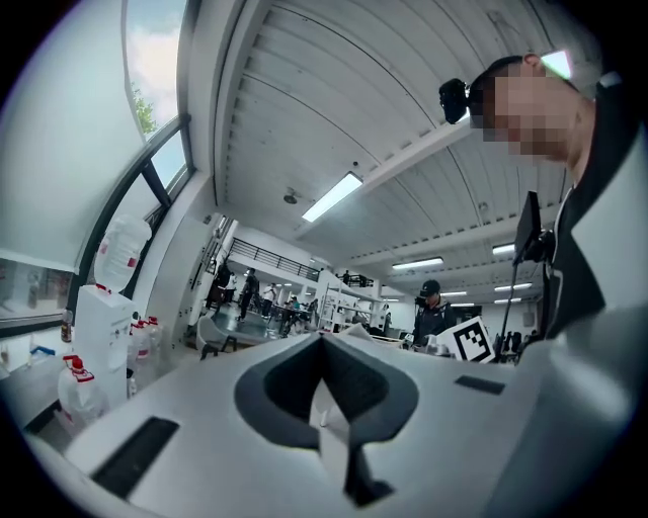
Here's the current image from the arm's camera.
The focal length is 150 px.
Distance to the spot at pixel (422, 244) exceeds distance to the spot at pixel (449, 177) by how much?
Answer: Just about 1.53 metres.
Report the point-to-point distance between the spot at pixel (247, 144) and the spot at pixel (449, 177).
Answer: They're about 2.70 metres apart.
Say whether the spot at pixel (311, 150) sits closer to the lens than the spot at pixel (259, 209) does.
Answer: yep
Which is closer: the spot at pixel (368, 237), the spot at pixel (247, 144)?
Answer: The spot at pixel (247, 144), I think.
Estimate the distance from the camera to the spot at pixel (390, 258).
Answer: Close to 3.73 metres.
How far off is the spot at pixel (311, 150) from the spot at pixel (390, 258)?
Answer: approx 3.08 metres
